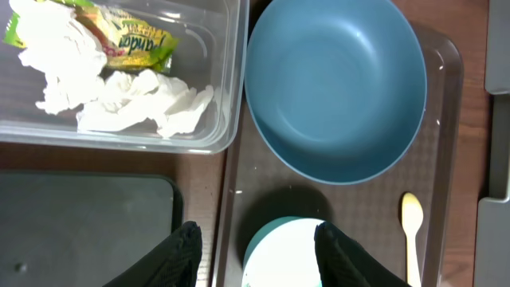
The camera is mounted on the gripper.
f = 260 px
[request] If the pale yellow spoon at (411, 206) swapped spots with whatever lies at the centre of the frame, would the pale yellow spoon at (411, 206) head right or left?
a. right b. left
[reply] b
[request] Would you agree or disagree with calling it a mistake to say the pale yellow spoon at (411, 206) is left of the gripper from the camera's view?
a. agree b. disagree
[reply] a
